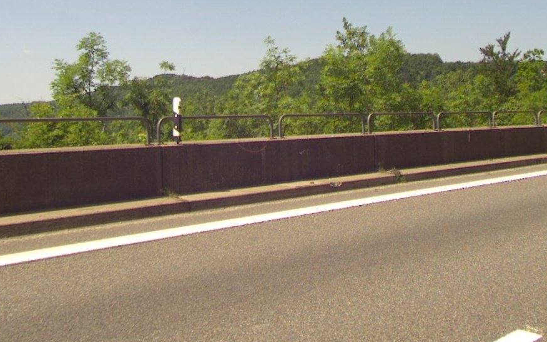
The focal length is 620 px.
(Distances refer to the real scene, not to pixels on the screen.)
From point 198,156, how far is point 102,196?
1677 mm

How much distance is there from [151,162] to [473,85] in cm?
3727

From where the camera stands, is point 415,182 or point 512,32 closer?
point 415,182

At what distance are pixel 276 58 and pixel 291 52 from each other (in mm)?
675

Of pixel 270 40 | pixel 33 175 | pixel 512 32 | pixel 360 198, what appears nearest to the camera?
pixel 33 175

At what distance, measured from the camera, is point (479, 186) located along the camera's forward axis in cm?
1140

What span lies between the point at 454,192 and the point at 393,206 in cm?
191

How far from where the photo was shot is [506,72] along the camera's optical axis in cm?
4622

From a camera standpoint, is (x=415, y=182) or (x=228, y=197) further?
(x=415, y=182)

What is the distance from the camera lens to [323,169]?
11264mm

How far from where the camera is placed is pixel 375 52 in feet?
66.5

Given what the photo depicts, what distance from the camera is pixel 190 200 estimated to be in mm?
8413

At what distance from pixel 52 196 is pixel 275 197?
3.34m

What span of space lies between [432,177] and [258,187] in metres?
4.39

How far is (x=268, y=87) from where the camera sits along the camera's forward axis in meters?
21.7

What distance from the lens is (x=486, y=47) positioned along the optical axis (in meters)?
47.4

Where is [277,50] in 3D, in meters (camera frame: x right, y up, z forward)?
(0.12, 3.81, 20.24)

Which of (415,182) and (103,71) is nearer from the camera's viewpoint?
(415,182)

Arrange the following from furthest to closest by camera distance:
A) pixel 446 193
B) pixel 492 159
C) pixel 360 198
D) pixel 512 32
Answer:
pixel 512 32, pixel 492 159, pixel 446 193, pixel 360 198

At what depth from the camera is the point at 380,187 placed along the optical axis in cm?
1086

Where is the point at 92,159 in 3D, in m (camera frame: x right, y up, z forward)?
(-2.41, 0.15, 8.07)

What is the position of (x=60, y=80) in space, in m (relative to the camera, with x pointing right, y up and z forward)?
(-5.81, 2.37, 16.39)

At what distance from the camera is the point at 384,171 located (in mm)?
11760
